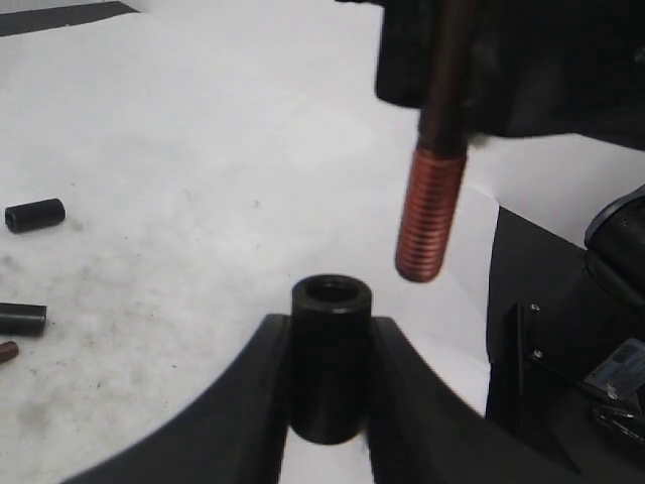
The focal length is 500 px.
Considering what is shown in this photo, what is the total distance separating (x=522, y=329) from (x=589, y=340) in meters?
0.06

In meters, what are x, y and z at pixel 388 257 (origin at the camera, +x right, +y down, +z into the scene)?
(0.065, 0.037, 0.497)

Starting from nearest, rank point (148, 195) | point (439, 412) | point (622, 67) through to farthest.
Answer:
point (439, 412)
point (622, 67)
point (148, 195)

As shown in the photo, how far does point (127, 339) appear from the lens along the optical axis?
1.036ft

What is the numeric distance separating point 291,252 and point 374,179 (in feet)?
0.70

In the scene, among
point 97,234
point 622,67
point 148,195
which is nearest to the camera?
point 622,67

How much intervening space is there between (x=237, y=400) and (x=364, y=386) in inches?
1.54

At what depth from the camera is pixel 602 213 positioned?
0.44 meters

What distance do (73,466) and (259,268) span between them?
19.6 centimetres

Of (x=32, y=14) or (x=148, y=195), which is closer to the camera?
(x=148, y=195)

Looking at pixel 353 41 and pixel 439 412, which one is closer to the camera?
pixel 439 412

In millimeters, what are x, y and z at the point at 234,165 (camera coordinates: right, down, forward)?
(-94, -57, 524)

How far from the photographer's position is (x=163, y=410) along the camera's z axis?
11.34 inches

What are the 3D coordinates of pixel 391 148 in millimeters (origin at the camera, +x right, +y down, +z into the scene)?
(99, -104, 721)

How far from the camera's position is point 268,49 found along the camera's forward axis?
738mm

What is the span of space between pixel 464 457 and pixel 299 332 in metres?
0.05

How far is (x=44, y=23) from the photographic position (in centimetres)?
62.1

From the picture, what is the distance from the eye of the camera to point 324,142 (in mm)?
653

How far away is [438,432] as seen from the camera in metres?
0.07

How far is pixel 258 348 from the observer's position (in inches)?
3.82

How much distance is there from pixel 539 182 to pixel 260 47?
1.457 ft

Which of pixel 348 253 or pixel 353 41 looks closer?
pixel 348 253

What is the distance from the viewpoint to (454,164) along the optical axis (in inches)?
3.46
